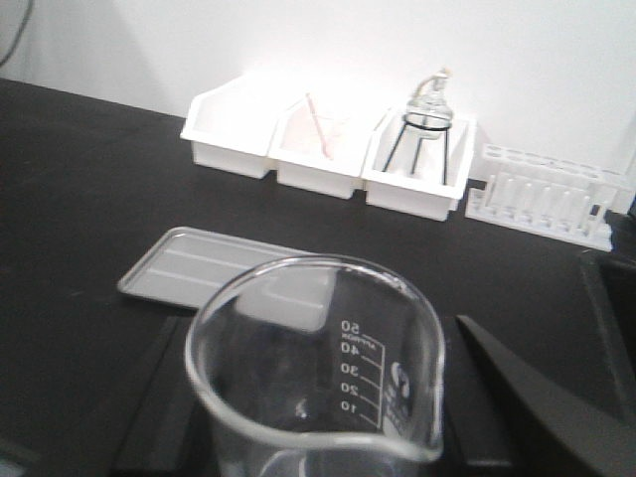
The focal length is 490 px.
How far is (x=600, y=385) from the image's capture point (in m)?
0.514

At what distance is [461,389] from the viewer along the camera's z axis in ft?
0.307

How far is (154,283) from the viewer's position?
57.3cm

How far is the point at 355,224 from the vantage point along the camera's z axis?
75.1 centimetres

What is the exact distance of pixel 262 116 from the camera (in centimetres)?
101.3

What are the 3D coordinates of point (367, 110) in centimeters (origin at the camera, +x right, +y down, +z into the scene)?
(9.4, -21.7, 95.0)

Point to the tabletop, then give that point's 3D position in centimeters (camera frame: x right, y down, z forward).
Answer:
(70, 179), at (-39.4, -6.9, 78.6)

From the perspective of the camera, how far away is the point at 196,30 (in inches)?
38.95

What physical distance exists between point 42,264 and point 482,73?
74.6 centimetres

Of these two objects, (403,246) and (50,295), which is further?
(403,246)

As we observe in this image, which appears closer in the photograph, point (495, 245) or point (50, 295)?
point (50, 295)

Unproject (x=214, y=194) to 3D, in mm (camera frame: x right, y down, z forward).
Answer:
(-167, -46, 787)

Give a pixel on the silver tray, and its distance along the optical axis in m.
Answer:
[190, 262], 0.614 m

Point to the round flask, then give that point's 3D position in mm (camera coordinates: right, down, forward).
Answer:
(429,99), at (179, -198, 794)

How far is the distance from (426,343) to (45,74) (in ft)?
4.220

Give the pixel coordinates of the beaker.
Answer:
(316, 398)

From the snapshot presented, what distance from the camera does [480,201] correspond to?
84.9 cm

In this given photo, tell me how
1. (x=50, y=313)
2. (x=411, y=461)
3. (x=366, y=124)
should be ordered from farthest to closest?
(x=366, y=124)
(x=50, y=313)
(x=411, y=461)

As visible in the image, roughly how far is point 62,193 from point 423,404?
0.771m

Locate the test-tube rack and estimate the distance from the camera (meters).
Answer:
(542, 199), 0.794 meters

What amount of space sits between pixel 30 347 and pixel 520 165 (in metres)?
0.700

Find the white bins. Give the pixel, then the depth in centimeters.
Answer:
[323,164], 78.6 centimeters

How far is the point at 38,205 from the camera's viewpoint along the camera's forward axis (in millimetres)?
708
